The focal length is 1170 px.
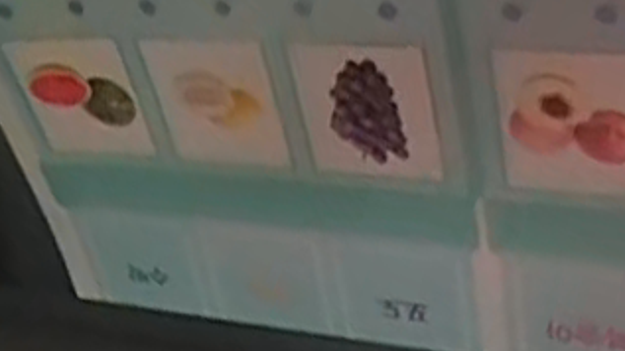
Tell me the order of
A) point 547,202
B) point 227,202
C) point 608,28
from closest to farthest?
point 608,28, point 547,202, point 227,202

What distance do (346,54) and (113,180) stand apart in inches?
6.38

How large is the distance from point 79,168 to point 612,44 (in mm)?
276

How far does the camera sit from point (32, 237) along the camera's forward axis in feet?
2.128

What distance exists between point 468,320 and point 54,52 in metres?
0.228

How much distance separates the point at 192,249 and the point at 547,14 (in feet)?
0.781

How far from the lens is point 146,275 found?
61.5 centimetres

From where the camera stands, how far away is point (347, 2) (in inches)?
18.03

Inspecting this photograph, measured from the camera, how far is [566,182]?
47.5 cm

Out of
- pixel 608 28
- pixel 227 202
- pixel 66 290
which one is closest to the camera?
pixel 608 28

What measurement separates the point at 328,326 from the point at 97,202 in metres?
0.134

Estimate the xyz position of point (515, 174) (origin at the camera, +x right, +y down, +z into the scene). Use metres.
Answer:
(0.084, 0.000, 0.483)

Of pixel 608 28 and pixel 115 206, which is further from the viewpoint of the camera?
pixel 115 206

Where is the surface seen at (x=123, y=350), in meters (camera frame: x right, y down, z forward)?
(-0.105, 0.097, 0.648)

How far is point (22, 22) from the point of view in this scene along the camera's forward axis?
1.727 ft

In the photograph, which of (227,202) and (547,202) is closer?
(547,202)

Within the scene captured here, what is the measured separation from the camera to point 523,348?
1.774 ft

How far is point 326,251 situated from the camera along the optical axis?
1.821 ft

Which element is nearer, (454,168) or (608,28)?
(608,28)

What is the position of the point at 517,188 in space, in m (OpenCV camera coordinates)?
(0.085, 0.005, 0.486)

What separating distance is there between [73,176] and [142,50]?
10.3 cm

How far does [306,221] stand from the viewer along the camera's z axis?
0.548 metres

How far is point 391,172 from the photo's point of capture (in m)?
0.509
